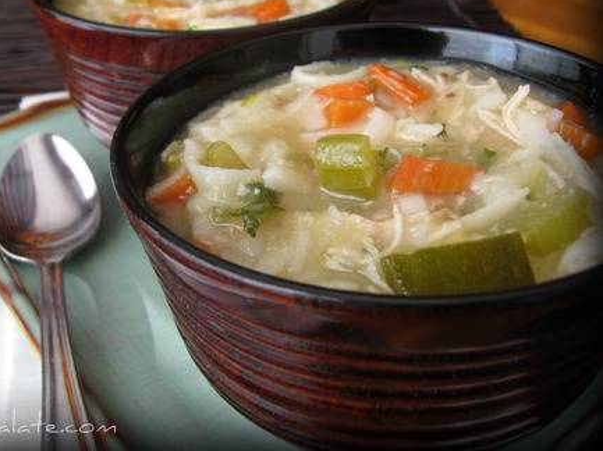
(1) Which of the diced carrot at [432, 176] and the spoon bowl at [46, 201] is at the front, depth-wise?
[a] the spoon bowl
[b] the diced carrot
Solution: b
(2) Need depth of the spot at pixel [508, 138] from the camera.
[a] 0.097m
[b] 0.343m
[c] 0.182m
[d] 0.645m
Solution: b
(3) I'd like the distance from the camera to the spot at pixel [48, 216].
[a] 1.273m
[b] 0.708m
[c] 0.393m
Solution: c
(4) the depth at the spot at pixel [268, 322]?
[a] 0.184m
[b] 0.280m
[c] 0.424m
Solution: b
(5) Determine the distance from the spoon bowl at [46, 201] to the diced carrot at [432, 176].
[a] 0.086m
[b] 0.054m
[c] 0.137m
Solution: c
